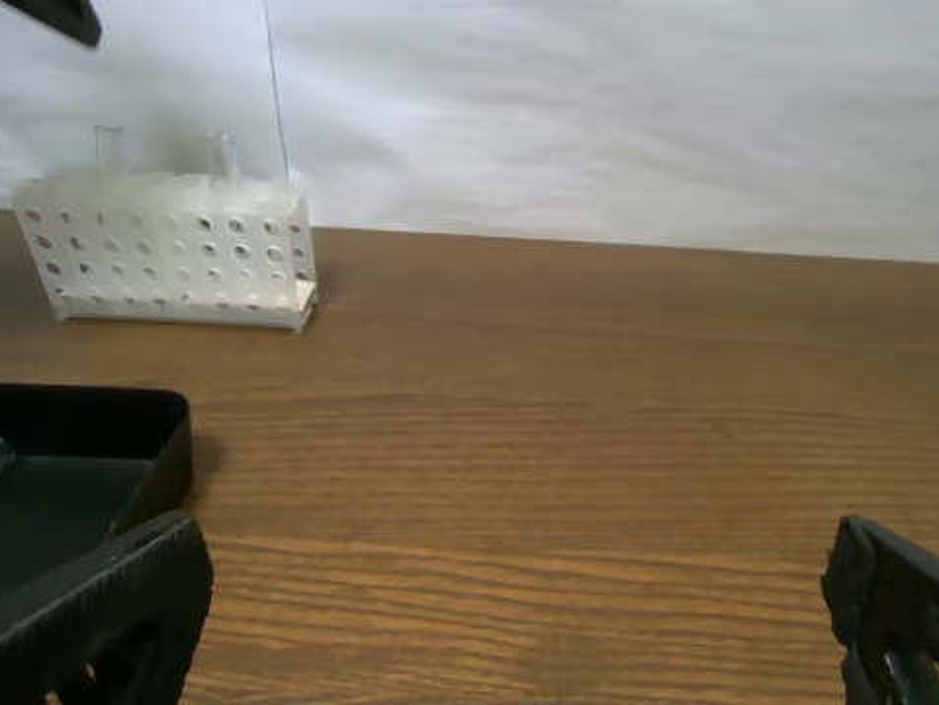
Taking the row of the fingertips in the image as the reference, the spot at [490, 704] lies below it.
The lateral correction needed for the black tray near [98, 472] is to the left.
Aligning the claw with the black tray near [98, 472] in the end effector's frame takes 22 cm to the left and 14 cm down.
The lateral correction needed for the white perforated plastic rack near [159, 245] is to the left.
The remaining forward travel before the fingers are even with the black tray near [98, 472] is 19 cm.
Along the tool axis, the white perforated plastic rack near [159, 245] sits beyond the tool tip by 34 cm.
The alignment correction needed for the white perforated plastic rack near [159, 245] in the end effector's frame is 25 cm to the left and 6 cm down.
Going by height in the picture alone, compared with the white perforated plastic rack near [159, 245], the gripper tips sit lower.
